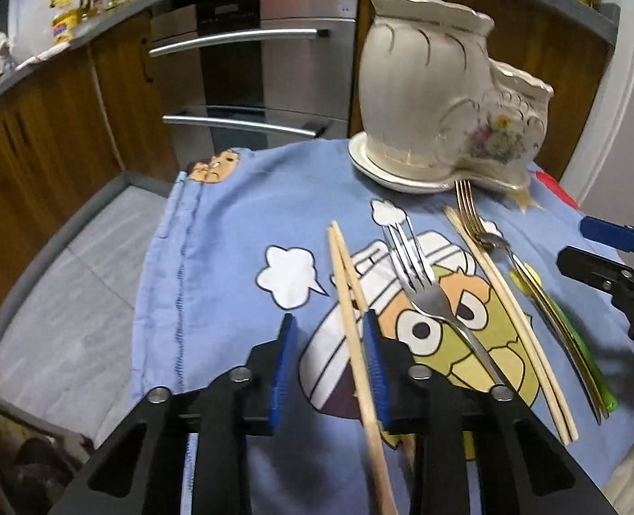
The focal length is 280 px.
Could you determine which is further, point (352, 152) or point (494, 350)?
point (352, 152)

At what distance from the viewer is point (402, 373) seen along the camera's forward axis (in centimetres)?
7.9

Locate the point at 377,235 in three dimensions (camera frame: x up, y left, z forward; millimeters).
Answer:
(15, -40, 183)

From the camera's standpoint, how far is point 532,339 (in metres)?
0.125

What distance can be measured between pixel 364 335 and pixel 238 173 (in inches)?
6.38

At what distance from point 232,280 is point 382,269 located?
0.088 meters

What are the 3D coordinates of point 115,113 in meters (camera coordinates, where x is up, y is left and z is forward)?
(0.551, 0.795, 0.766)

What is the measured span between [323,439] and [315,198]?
6.18 inches

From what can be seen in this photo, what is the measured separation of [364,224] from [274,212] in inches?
2.46

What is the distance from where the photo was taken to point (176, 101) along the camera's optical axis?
2.053ft

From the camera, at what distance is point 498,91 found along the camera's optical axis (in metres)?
0.143

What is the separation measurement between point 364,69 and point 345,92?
355 mm

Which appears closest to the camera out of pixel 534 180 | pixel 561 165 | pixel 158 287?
pixel 158 287

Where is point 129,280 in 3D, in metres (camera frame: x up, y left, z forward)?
(-0.076, 0.609, 0.756)

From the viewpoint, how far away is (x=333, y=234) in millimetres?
180

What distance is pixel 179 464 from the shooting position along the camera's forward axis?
0.054 m

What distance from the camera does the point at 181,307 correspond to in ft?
0.456

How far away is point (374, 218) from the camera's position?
7.57 inches

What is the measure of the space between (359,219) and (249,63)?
0.515m

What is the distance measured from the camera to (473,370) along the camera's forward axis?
0.120m

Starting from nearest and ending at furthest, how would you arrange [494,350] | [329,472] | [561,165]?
[329,472] < [494,350] < [561,165]

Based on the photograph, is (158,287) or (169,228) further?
(169,228)
